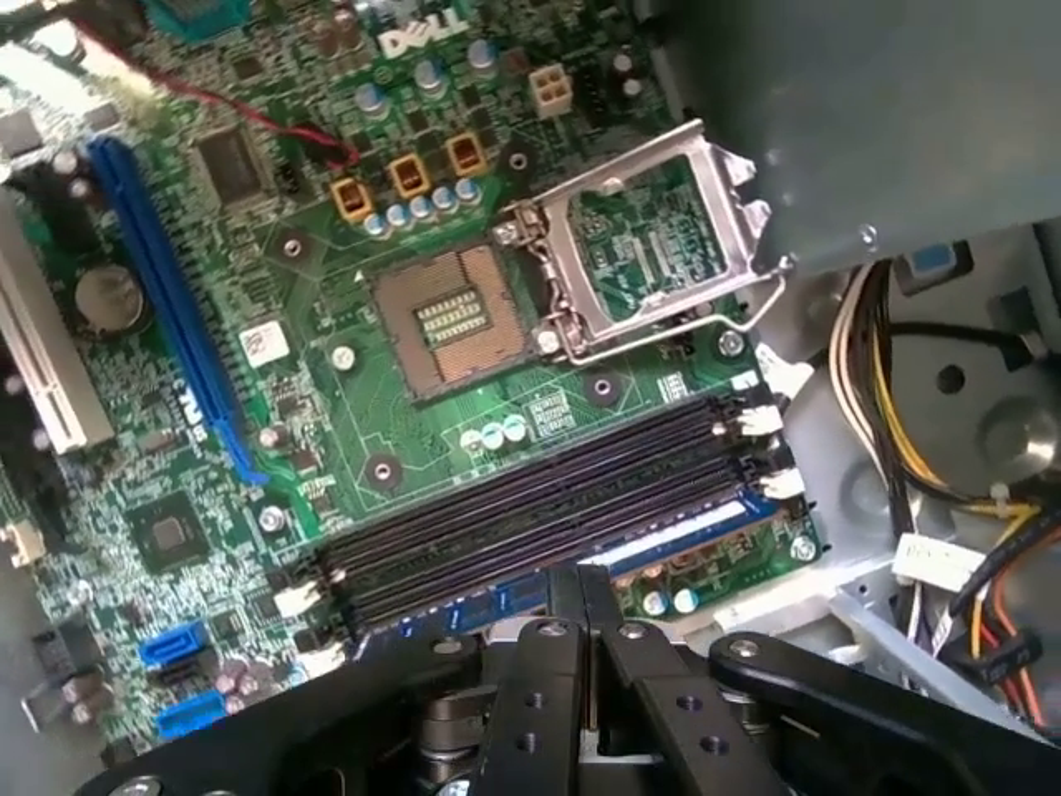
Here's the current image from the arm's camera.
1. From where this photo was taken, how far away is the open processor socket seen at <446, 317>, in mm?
204 millimetres.
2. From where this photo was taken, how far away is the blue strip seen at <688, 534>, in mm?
184 millimetres.
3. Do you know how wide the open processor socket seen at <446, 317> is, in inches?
1.5 inches.
